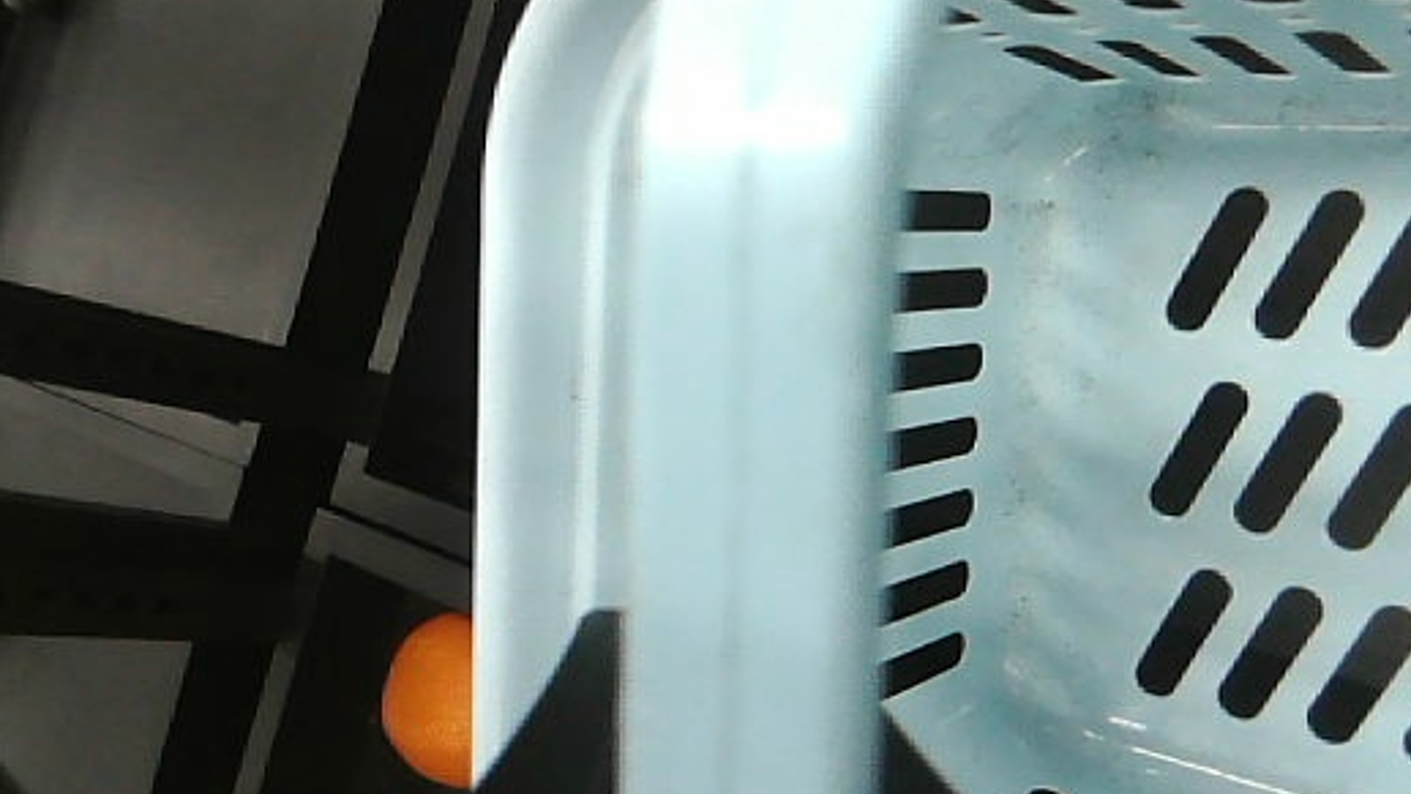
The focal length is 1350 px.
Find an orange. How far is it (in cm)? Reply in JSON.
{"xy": [424, 705], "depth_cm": 71.4}
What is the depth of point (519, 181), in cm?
21.1
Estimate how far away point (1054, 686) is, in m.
0.309
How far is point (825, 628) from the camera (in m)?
0.071
